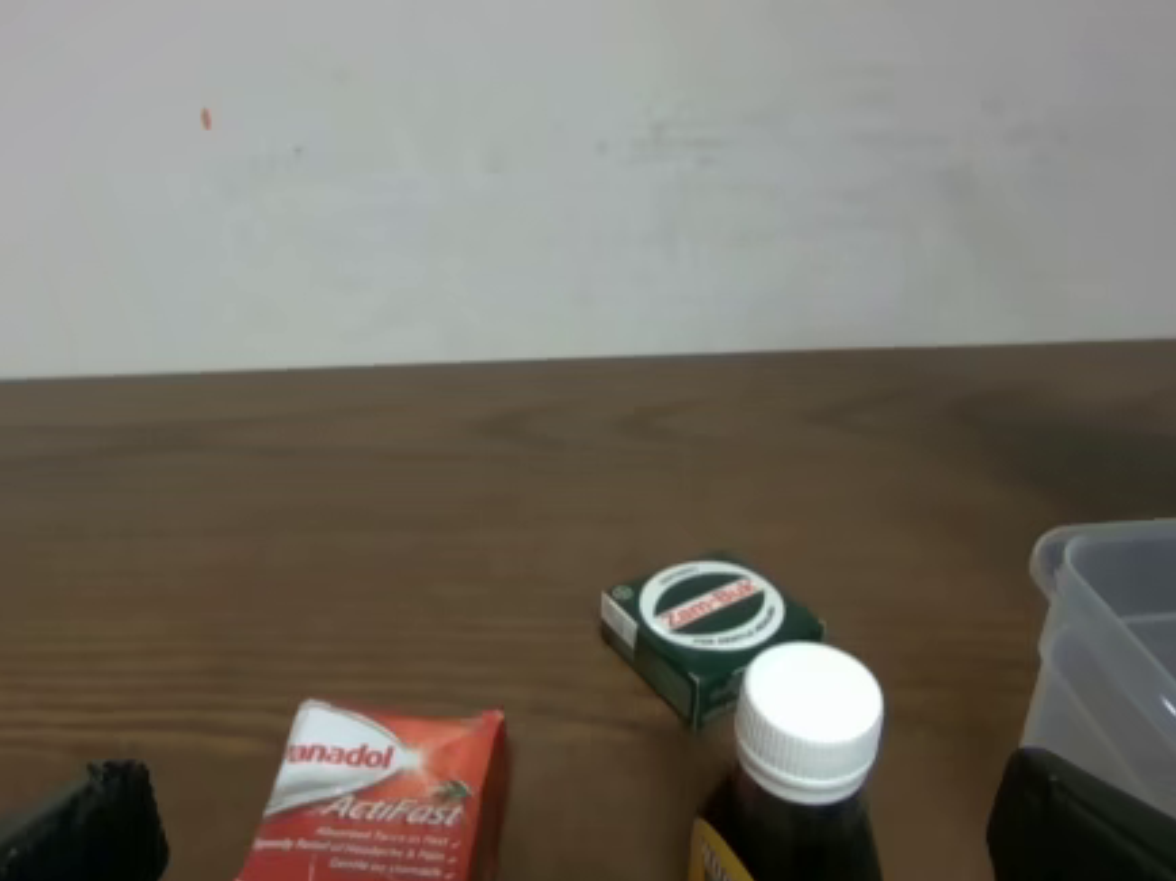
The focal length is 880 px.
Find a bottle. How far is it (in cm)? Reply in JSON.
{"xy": [792, 811], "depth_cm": 18.8}
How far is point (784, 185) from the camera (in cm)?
56.3
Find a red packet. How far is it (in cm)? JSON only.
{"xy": [359, 841], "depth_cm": 24.5}
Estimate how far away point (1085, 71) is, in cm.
52.4
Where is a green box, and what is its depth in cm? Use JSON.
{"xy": [705, 630], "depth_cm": 33.6}
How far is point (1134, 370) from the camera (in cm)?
57.8
